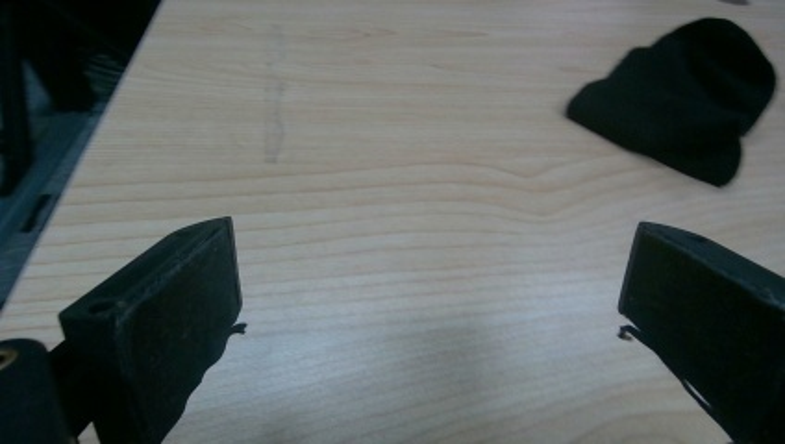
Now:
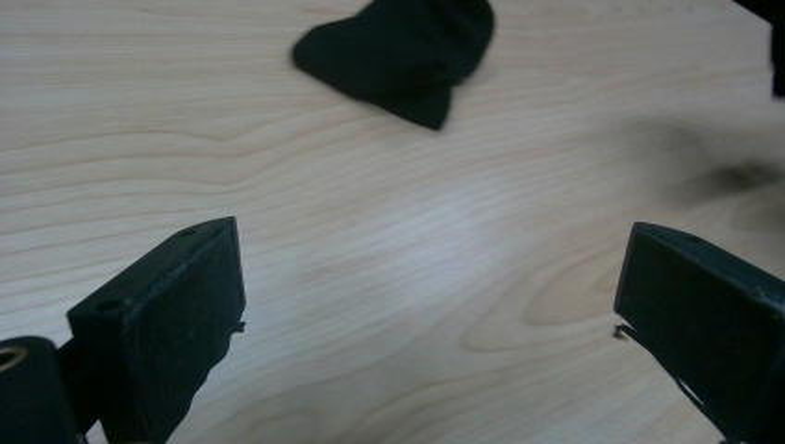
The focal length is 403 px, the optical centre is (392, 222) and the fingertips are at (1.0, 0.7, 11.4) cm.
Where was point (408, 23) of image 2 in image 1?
[668, 83]
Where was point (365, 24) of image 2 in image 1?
[628, 84]
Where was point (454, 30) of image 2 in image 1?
[722, 94]
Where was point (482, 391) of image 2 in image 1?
out of view
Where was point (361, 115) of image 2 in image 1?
[641, 166]
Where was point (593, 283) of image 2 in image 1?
out of view
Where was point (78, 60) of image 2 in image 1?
[401, 103]
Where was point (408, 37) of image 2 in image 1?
[673, 97]
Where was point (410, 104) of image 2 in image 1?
[694, 161]
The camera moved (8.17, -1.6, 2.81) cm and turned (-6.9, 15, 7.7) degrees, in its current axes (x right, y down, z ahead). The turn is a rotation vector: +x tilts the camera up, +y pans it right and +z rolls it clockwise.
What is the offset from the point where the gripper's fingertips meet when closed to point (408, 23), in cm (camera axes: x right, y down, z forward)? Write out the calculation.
Match in image 1: (668, 83)
Lens distortion: small
Without the rotation = (668, 83) rotated by (6.9, -15, -7.7) degrees = (522, 20)
Shift in x = 522 - 408 = 114 px
Pixels from centre = 522 - 392 = 130 px
Depth = (focal length × move right - pixels from centre × move ahead) / shift = (403 × 8.17 - 130 × 2.81) / 114 = (3292.51 - 365.3) / 114 = 2927.21 / 114 = 25.7 cm
Right of the camera ≈ 1.0 cm
Down from the camera ≈ -12.9 cm
From the fingertips = (right, down, depth) - fingertips = (1.0, -12.9, 25.7) - (1.0, 0.7, 11.4) = (0.0, -13.6, 14.3) cm
Would closing now pinch that exact spot? no
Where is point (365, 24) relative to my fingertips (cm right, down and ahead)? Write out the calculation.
Match in image 1: (628, 84)
Lens distortion: small
Without the rotation = (628, 84) rotated by (6.9, -15, -7.7) degrees = (489, 22)
Shift in x = 489 - 365 = 124 px
Pixels from centre = 489 - 392 = 97 px
Depth = (focal length × move right - pixels from centre × move ahead) / shift = (403 × 8.17 - 97 × 2.81) / 124 = (3292.51 - 272.57) / 124 = 3019.94 / 124 = 24.4 cm
Right of the camera = (x - centre x) × depth / focal length = (365 - 392) × 24.4 / 403 = -1.6 cm
Down from the camera = (y - centre y) × depth / focal length = (24 - 222) × 24.4 / 403 = -12.0 cm
From the fingertips = (right, down, depth) - fingertips = (-1.6, -12.0, 24.4) - (1.0, 0.7, 11.4) = (-2.6, -12.7, 13.0) cm
Would closing now pinch that exact spot? no
